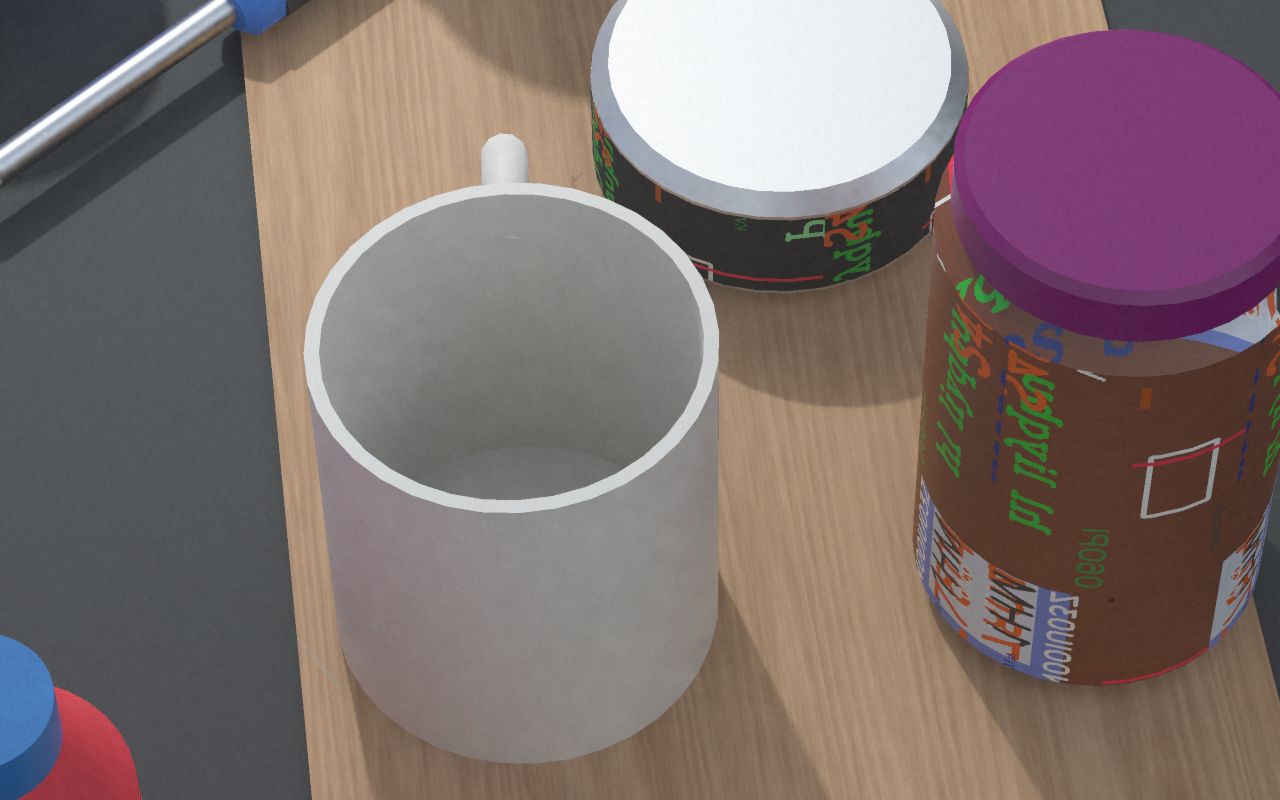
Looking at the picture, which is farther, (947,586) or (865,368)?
(865,368)

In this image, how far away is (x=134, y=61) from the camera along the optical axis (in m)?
0.991

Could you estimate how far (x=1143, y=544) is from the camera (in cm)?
85.5

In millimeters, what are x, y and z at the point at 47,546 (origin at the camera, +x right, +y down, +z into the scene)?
(-129, 32, 931)

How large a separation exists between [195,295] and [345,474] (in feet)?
0.479

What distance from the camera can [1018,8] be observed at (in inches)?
40.02

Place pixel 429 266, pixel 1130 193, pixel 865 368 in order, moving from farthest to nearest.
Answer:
pixel 865 368 > pixel 429 266 > pixel 1130 193

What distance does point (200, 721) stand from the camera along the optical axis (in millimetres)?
904

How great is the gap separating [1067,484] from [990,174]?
0.221 feet

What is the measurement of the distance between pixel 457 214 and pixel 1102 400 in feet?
0.462

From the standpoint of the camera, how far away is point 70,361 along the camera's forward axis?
0.961m

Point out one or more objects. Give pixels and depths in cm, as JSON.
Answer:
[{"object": "jar", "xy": [1103, 358], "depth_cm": 80.9}]

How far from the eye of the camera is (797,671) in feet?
2.972

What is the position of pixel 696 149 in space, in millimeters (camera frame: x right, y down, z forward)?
(12, -55, 946)

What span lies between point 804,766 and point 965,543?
0.193ft

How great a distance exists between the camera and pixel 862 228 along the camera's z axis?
0.949 meters

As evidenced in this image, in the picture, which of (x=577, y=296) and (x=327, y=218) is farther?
(x=327, y=218)

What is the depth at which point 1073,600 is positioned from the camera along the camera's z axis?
2.858 feet
